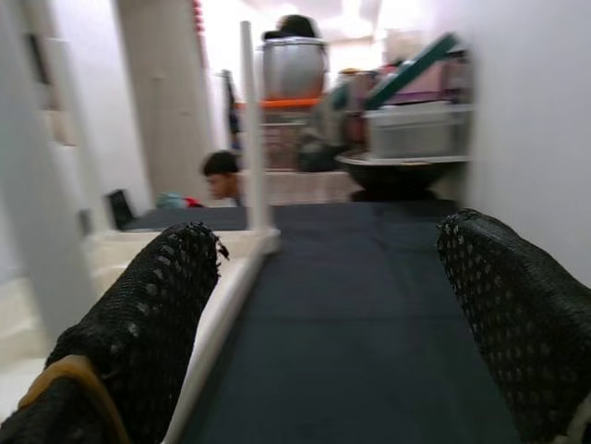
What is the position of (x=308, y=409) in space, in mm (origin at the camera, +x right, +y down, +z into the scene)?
(12, 167, 325)

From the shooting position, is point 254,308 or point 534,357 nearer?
point 534,357

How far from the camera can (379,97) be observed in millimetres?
1004

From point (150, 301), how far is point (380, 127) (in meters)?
1.00

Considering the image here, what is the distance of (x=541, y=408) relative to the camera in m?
0.06

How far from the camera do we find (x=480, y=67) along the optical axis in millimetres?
899

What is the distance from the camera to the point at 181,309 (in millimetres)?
77

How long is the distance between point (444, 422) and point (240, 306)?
28.4 centimetres

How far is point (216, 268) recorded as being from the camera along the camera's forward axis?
100 millimetres

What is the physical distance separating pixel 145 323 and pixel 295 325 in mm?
409

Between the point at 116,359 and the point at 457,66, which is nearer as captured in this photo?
the point at 116,359

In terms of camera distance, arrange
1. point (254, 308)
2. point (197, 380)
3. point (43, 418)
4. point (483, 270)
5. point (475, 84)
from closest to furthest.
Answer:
point (43, 418)
point (483, 270)
point (197, 380)
point (254, 308)
point (475, 84)

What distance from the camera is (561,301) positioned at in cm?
6.1

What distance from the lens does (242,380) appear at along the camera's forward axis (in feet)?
1.19

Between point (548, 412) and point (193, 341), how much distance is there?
68mm

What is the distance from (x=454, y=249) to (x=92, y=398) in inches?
3.13

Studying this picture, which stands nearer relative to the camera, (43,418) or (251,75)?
(43,418)

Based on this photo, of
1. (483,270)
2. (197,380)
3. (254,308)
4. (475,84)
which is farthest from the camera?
(475,84)

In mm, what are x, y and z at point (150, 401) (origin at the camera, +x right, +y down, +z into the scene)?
(-25, 32, 65)

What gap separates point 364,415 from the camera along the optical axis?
1.036 feet

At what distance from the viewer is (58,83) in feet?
2.08

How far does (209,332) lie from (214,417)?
0.323 ft

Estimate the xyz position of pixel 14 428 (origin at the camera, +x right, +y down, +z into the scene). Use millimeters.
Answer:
(-39, 29, 53)
